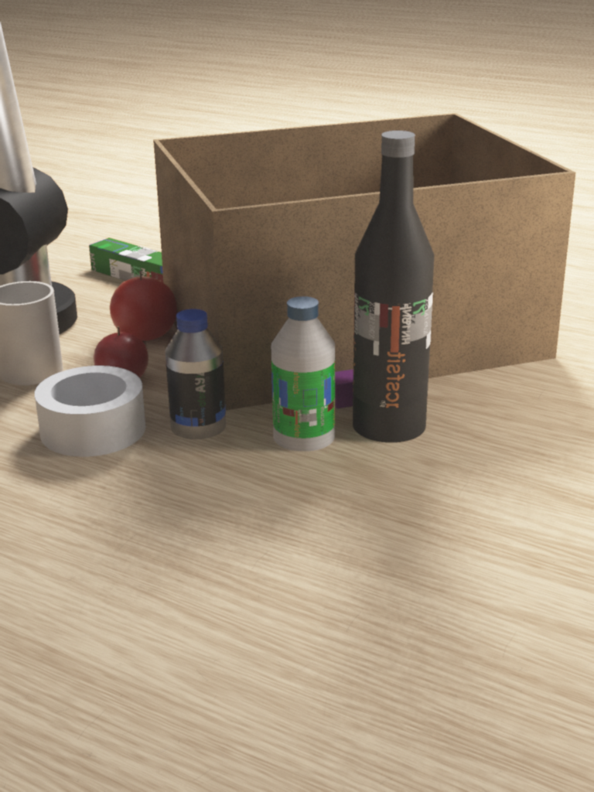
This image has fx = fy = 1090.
In the comparison between the mug near (29, 333) and the bottle near (393, 306), the closer to the camera is the bottle.
The distance of the bottle near (393, 306) from the mug near (29, 333) is about 41.9 cm.
From the look of it, point (324, 267) is 112.1 cm from the camera.
Of point (155, 285) and point (267, 306), the more remote from the camera is point (155, 285).
Measured point to point, point (219, 499) and point (285, 414) are 11.7 cm apart.
The range from the camera to point (219, 499) is 100.4 cm.
